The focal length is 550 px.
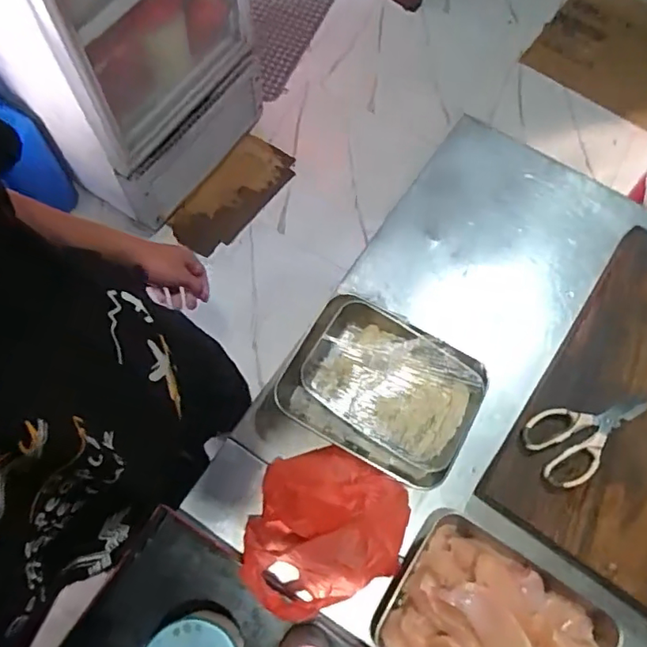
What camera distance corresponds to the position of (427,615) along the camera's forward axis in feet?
2.186

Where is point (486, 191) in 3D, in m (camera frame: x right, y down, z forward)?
(0.275, -0.224, 0.933)

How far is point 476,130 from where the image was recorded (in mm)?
975

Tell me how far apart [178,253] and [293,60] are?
5.347ft

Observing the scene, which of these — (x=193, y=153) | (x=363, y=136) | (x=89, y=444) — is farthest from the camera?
(x=363, y=136)

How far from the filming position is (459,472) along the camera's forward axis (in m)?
0.756

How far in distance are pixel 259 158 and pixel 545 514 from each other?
5.343 feet

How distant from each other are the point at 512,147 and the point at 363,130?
4.223 feet

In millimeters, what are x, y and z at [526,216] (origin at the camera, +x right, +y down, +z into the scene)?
(339, -179, 922)

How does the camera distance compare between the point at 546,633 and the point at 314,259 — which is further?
the point at 314,259

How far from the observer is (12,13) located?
1.097 metres

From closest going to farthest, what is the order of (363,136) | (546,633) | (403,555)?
(546,633) → (403,555) → (363,136)

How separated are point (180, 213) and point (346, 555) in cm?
152.9

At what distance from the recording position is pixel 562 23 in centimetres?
235.2

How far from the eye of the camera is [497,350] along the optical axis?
2.817 ft

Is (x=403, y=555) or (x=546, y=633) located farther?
(x=403, y=555)

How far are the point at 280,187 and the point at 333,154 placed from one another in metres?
0.257

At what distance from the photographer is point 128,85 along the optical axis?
144.7 cm

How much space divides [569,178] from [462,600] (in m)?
0.704

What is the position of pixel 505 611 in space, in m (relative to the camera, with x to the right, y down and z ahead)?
(0.220, 0.348, 0.666)

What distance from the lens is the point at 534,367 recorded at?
0.847 m

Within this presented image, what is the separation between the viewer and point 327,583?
0.595m

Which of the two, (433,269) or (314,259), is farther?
(314,259)
